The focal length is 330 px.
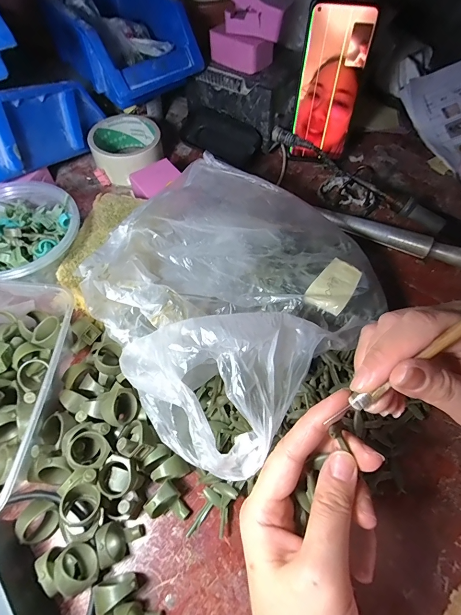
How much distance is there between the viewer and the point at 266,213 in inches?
11.87

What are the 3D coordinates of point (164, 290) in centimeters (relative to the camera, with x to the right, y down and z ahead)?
(-4.9, -1.3, 24.5)

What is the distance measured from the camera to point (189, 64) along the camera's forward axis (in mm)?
394

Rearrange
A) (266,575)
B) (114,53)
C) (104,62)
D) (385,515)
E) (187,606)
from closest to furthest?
1. (266,575)
2. (187,606)
3. (385,515)
4. (104,62)
5. (114,53)

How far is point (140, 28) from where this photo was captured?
1.300ft

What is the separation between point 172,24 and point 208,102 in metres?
0.089

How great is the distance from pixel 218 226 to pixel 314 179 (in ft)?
0.752

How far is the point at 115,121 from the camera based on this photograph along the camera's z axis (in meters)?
0.428

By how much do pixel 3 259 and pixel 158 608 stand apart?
0.301m

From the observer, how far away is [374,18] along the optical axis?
1.126ft

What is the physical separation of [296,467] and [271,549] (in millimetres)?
41

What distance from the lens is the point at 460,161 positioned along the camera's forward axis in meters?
0.454

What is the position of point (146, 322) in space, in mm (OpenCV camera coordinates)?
(-62, 11, 244)

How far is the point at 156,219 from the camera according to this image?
25.7cm

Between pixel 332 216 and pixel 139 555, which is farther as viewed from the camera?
pixel 332 216

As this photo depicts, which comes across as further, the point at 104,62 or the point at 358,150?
the point at 358,150

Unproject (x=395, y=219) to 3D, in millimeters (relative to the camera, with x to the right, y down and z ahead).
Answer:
(204, -108, 408)

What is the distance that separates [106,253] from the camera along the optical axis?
0.232m

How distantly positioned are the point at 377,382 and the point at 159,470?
0.168 metres

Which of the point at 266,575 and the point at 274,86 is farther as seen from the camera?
the point at 274,86

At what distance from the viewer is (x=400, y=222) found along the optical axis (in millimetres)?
409

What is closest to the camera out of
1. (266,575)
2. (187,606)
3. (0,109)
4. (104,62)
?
(266,575)

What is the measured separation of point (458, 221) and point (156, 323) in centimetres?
40.3
